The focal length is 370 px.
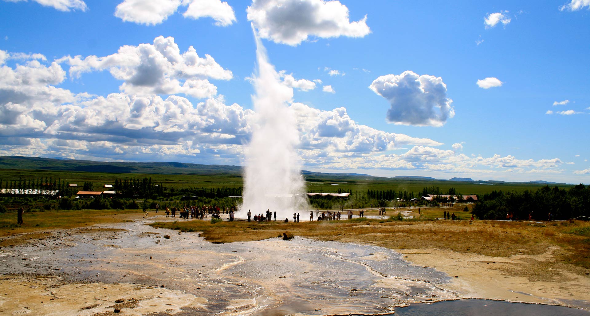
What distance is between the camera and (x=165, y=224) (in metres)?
34.5

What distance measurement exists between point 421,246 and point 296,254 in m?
7.75

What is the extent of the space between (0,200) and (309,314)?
72610 mm

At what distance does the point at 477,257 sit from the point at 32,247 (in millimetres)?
23834

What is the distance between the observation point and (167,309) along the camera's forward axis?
10516 mm

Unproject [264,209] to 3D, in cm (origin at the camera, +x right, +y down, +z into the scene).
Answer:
(-384, 657, 4753)

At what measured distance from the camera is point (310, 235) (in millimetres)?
27469

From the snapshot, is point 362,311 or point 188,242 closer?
point 362,311

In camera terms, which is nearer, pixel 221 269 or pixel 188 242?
pixel 221 269

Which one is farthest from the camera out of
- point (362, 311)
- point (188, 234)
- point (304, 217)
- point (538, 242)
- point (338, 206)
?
point (338, 206)

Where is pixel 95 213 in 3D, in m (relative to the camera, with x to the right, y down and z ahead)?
(-25.63, 7.09, 48.19)

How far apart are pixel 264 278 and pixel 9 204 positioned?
59666mm

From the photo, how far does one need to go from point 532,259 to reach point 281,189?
3621 centimetres

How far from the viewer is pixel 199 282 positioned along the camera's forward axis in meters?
13.6

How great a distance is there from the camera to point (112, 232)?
2894cm

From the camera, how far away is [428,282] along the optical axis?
45.7ft

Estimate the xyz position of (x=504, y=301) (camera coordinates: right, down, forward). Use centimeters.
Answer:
(659, 452, 1180)

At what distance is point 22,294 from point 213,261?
7.73m

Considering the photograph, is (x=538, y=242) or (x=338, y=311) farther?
(x=538, y=242)

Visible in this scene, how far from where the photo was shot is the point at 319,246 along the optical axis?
22406 millimetres

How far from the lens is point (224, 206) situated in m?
55.0

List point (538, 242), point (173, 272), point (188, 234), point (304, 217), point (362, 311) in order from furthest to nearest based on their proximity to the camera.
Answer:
1. point (304, 217)
2. point (188, 234)
3. point (538, 242)
4. point (173, 272)
5. point (362, 311)

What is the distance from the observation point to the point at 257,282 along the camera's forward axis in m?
13.8
